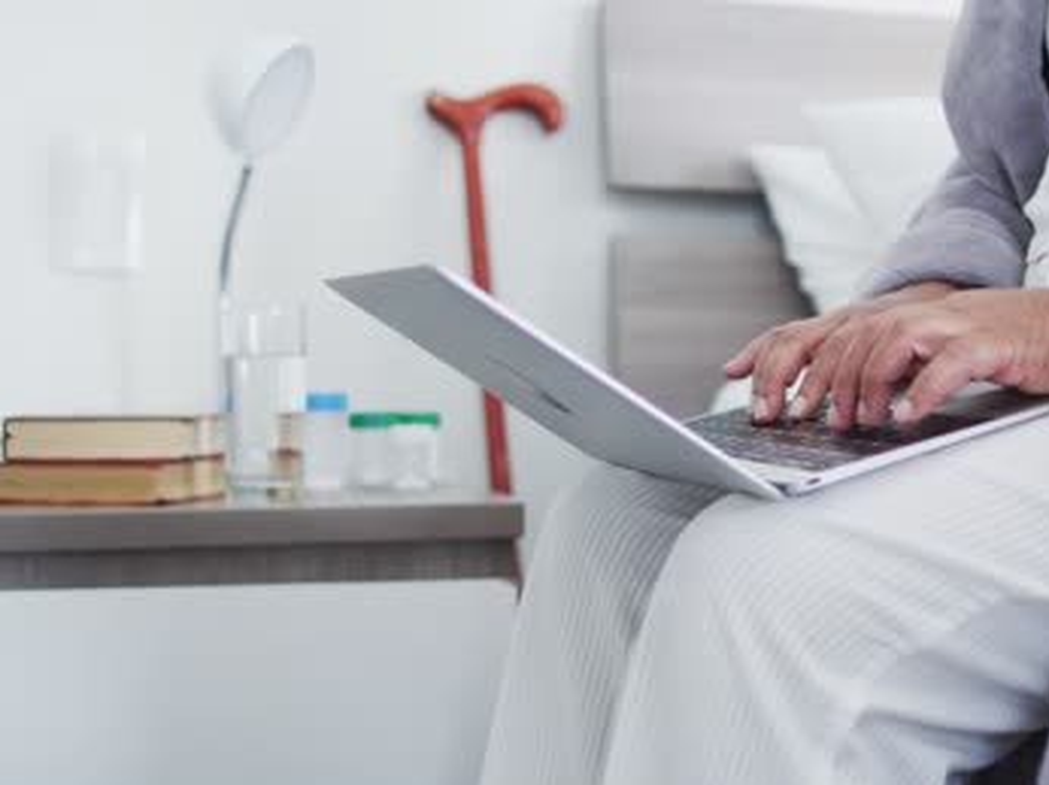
Q: Report the depth value at the laptop seen at [638, 419]. Report lengths in metres. Digits only.
A: 1.04
Q: The wooden walking cane seen at [477, 219] from the laptop keyboard seen at [814, 437], distance? Report lengths in metres. Digits only.
A: 0.85
Q: How far back from the lens is the laptop keyboard? Report lengths in metres. Digits only.
A: 1.12
Q: So how far is the laptop seen at [638, 419] from the water glass seen at [265, 395]? Report lengths in metres. Digits only.
A: 0.72
Q: Is the pillow seen at [817, 222] further back in the scene than the spot at pixel [592, 650]? True or false?
A: true
